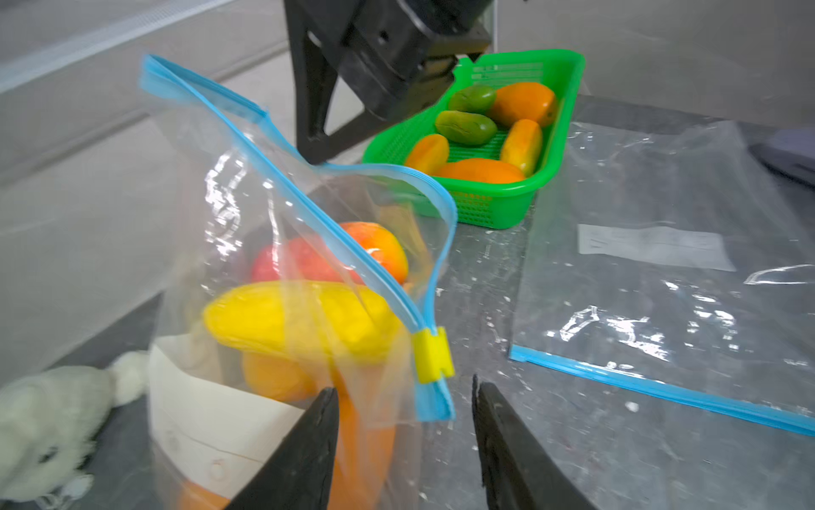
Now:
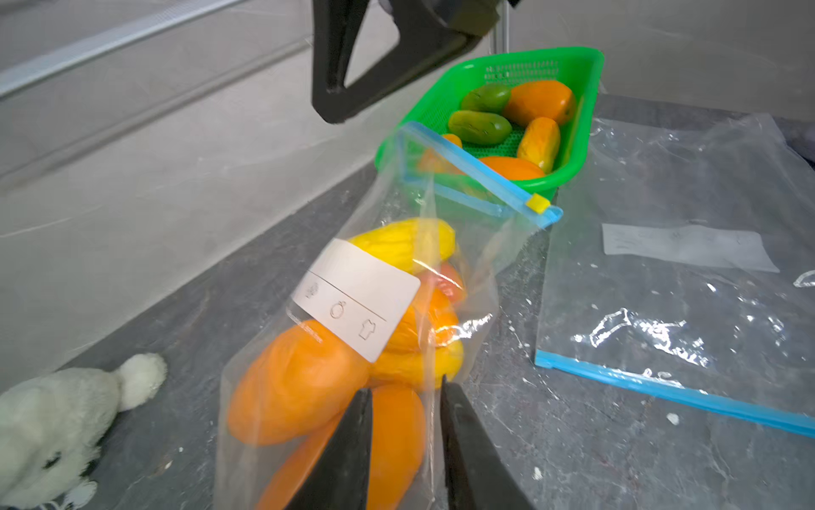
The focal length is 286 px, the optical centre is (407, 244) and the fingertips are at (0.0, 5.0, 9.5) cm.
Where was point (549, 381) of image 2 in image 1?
[523, 374]
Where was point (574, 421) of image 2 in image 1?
[544, 410]
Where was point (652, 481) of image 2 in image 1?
[610, 463]
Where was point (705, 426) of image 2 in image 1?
[659, 413]
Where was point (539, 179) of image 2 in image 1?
[517, 183]
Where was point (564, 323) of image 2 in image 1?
[538, 319]
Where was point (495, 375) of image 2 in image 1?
[474, 368]
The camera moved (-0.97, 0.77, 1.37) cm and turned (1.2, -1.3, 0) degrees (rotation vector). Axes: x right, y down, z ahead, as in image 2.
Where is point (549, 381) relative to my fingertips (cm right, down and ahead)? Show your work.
Same point in image 1: (523, 374)
Lens distortion: small
With the camera's turn undone = (523, 374) rotated by (-1.2, 1.3, 0) degrees = (532, 383)
Parallax in x = 532 - 549 = -17 px
Pixels from centre = 532 - 407 = 125 px
Depth = (focal length × move right - pixels from centre × move ahead) / parallax = (286 × (-0.97) - 125 × 1.37) / (-17) = (-277.42 - 171.25) / (-17) = -448.67 / (-17) = 26.4 cm
Right of the camera ≈ 13.2 cm
Down from the camera ≈ 11.9 cm
From the fingertips = (right, down, depth) - fingertips = (13.2, 11.9, 26.4) - (0.0, 5.0, 9.5) = (13.2, 6.9, 16.9) cm
Between the fingers? no
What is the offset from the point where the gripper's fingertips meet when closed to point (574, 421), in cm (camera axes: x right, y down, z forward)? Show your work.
Same point in image 1: (544, 410)
Lens distortion: small
With the camera's turn undone = (544, 410) rotated by (-1.2, 1.3, 0) degrees = (554, 420)
Parallax in x = 554 - 574 = -20 px
Pixels from centre = 554 - 407 = 147 px
Depth = (focal length × move right - pixels from centre × move ahead) / parallax = (286 × (-0.97) - 147 × 1.37) / (-20) = (-277.42 - 201.39) / (-20) = -478.81 / (-20) = 23.9 cm
Right of the camera ≈ 14.0 cm
Down from the camera ≈ 13.9 cm
From the fingertips = (right, down, depth) - fingertips = (14.0, 13.9, 23.9) - (0.0, 5.0, 9.5) = (14.0, 8.9, 14.4) cm
Between the fingers? no
